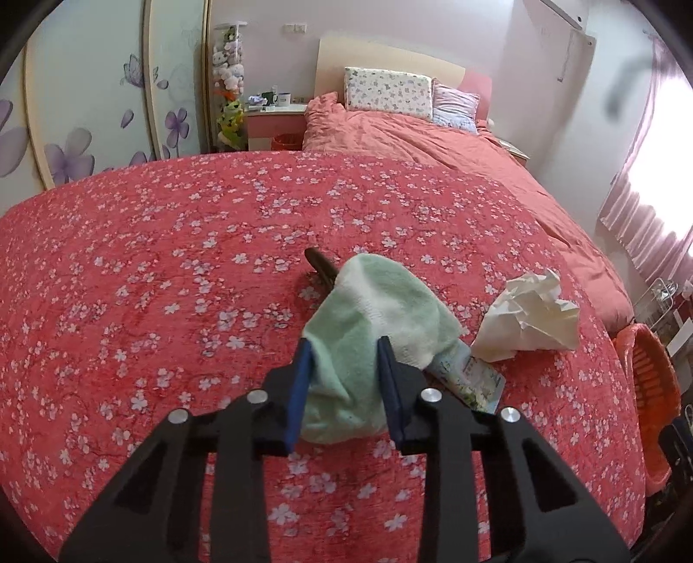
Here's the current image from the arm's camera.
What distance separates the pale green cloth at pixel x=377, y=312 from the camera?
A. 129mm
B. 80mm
A. 129mm
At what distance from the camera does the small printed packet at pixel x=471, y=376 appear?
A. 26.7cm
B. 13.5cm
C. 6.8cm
B. 13.5cm
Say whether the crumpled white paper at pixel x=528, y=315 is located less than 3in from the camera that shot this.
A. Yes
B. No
B. No
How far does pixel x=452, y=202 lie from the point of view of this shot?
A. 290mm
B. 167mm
A. 290mm
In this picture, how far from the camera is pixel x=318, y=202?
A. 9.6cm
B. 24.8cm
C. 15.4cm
B. 24.8cm
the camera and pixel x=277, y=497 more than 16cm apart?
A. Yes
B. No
B. No
